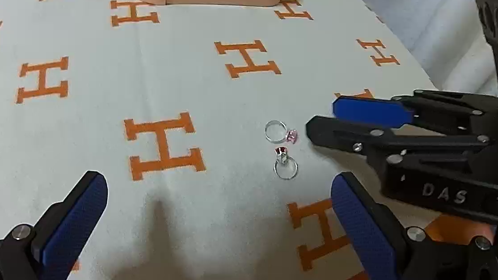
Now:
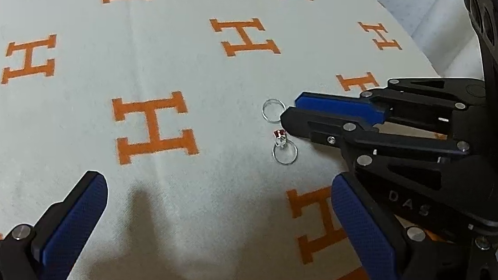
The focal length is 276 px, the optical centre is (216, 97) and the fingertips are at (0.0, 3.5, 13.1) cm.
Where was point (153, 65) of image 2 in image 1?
[161, 86]
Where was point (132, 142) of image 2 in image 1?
[144, 160]
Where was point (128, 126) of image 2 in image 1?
[140, 145]
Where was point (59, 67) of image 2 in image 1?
[72, 89]
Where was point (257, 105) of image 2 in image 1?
[260, 125]
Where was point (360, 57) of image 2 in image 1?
[358, 75]
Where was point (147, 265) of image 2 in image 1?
[161, 273]
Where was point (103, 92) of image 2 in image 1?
[115, 113]
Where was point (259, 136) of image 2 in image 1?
[261, 154]
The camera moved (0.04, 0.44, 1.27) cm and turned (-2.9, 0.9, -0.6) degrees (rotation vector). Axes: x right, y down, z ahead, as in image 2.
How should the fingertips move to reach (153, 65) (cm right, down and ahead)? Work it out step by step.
Same point in image 1: (161, 86)
Lens distortion: small
Corrected for the turn = (161, 86) rotated by (2.9, -0.9, 0.6) degrees = (156, 71)
Parallax in y = 71 - 65 = 6 px, too small to triangulate
Estimated depth: about 18.7 cm
Right of the camera = (x - centre x) * depth / focal length = (153 - 216) * 18.7 / 276 = -4.3 cm
Down from the camera = (y - centre y) * depth / focal length = (65 - 97) * 18.7 / 276 = -2.2 cm
Offset = (right, down, depth) - fingertips = (-4.3, -2.2, 18.7) - (0.0, 3.5, 13.1) = (-4.3, -5.7, 5.6) cm
Between the fingers? no
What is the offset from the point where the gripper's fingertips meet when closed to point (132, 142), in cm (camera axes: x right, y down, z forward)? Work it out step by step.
Same point in image 1: (144, 160)
Lens distortion: small
Corrected for the turn = (144, 160) rotated by (2.9, -0.9, 0.6) degrees = (140, 145)
Parallax in x = 140 - 132 = 8 px, too small to triangulate
Estimated depth: about 15.1 cm
Right of the camera: about -4.8 cm
Down from the camera: about 2.6 cm
Offset = (right, down, depth) - fingertips = (-4.8, 2.6, 15.1) - (0.0, 3.5, 13.1) = (-4.8, -0.9, 2.0) cm
Between the fingers? no
